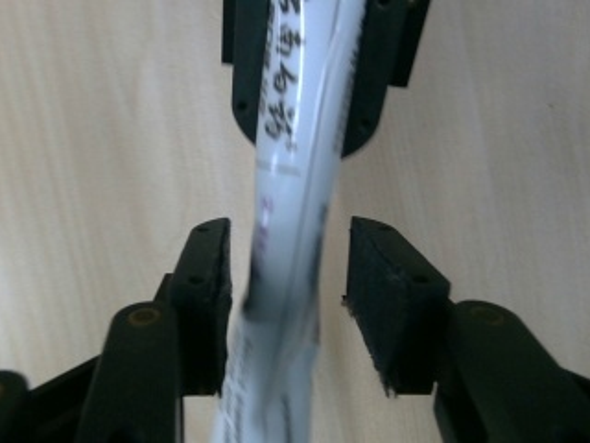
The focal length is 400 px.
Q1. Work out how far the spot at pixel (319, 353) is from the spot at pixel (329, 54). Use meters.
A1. 0.140 m.

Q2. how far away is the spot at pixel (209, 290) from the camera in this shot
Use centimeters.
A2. 7.0 cm.

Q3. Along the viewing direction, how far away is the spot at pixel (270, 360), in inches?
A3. 3.6 in.

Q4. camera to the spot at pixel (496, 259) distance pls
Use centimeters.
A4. 17.9 cm.

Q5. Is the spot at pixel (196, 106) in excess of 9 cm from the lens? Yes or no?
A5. Yes.

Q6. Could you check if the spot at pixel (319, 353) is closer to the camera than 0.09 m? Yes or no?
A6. No.

